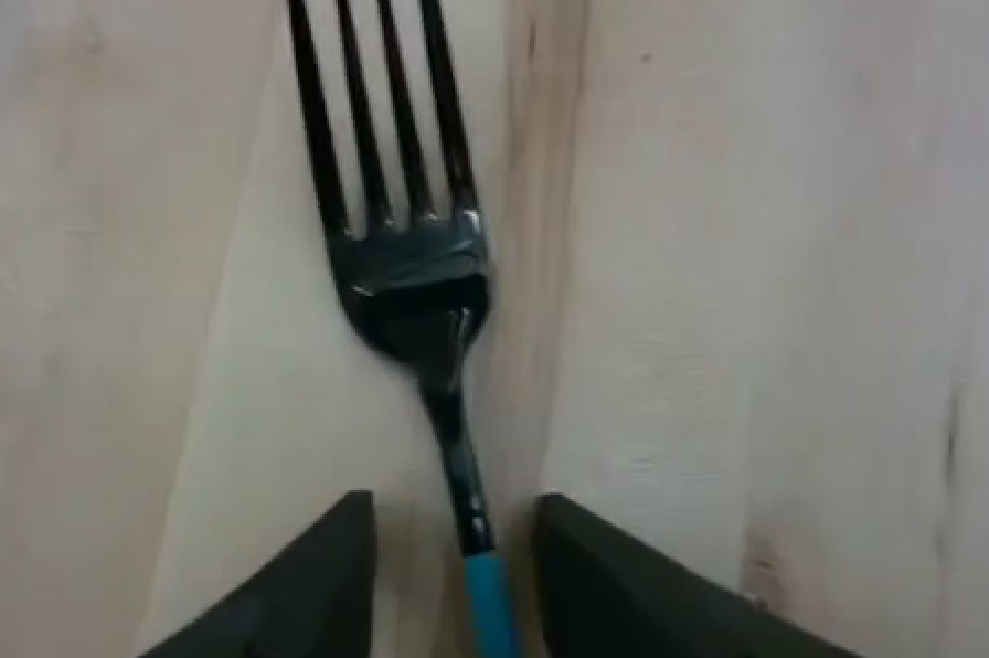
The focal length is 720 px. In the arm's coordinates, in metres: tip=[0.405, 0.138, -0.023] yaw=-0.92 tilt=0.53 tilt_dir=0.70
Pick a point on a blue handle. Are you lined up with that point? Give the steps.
Blue handle: at (493, 643)
Where the gripper would land: (456, 521)
Gap right in the picture ≈ 0.003 m
Gap up in the picture ≈ -0.015 m
Picture right, in the arm's axes = (cos(yaw), sin(yaw)) = (cos(-0.92), sin(-0.92)) = (0.606, -0.796)
Picture up, in the arm's axes = (-sin(yaw), cos(yaw)) = (0.796, 0.606)
Move = gap right * picture right + gap up * picture up = 0.003 * (0.606, -0.796) + (-0.015) * (0.796, 0.606) = (-0.010, -0.011) m
New position = tip + move = (0.405, 0.138) + (-0.010, -0.011) = (0.395, 0.127) m
Distance to move = sqrt((-0.010)^2 + (-0.011)^2) = 0.015 m
Lined up (within 0.02 m)? 0.015 < 0.02, so yes
